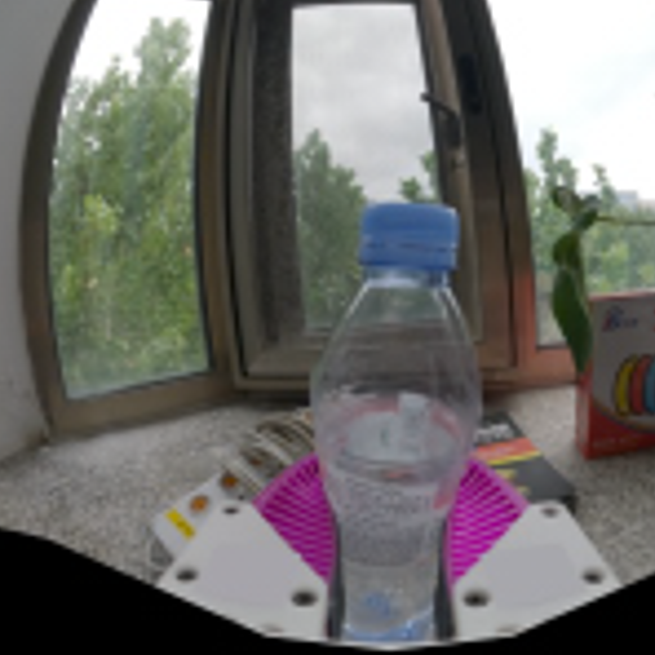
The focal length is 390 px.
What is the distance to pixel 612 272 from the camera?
623mm

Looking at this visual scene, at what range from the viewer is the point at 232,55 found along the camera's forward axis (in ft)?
2.380

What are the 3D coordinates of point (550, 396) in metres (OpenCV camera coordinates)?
(0.408, 0.135, 0.626)

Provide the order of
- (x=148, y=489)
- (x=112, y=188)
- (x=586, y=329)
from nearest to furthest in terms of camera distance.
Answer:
(x=586, y=329)
(x=148, y=489)
(x=112, y=188)

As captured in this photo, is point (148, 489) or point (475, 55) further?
point (475, 55)

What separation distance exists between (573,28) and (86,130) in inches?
44.91

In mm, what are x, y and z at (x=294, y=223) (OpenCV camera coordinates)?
(-76, -223, 817)

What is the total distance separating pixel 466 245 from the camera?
699mm

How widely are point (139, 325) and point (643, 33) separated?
1.414 m

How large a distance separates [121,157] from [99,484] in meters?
0.666

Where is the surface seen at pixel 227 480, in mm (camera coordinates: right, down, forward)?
(-102, 150, 353)

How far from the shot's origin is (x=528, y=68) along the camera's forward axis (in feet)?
1.993

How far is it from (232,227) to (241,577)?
0.769 m

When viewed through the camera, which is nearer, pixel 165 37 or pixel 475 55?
pixel 475 55

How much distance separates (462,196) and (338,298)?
0.332 meters

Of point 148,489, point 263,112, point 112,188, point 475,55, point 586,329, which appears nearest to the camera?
point 586,329

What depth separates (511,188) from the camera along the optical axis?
1.906ft

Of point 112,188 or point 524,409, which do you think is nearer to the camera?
point 524,409

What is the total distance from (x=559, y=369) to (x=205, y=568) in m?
0.761

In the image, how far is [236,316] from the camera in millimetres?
794

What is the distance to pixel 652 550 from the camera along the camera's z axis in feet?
0.636

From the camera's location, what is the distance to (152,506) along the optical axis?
0.419 m

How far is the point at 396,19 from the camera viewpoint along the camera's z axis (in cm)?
68.3
